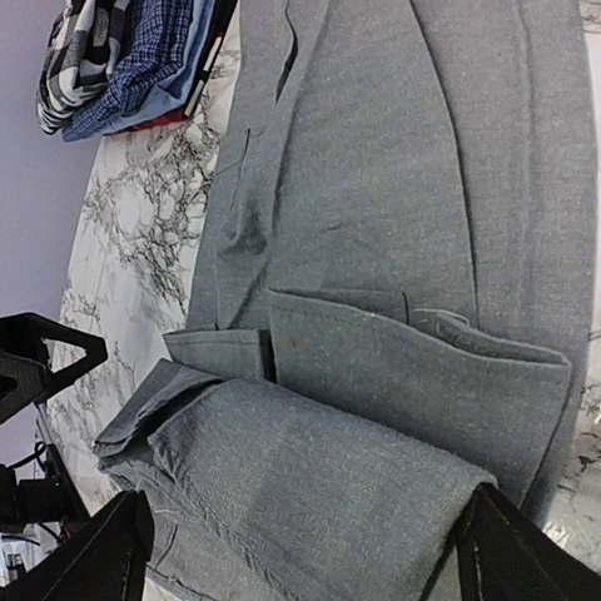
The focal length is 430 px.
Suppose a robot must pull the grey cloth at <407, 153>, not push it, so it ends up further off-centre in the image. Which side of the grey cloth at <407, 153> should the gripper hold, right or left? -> right
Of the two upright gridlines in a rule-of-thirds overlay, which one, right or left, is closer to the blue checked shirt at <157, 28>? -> left
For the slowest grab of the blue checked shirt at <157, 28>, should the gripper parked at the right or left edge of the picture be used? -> right
